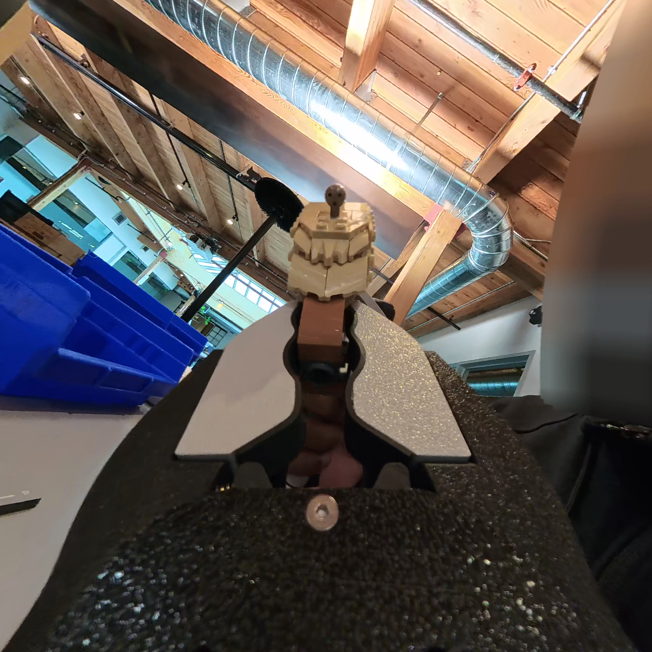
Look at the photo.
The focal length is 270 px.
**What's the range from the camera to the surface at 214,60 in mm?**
2290 mm.

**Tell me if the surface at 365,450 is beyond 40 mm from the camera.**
Yes.

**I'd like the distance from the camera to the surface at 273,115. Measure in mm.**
2431 mm.

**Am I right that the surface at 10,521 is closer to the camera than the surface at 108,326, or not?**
Yes.

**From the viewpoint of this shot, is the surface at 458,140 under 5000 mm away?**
Yes.

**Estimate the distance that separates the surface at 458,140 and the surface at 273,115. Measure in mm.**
1610 mm.

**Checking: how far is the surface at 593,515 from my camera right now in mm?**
192 mm.

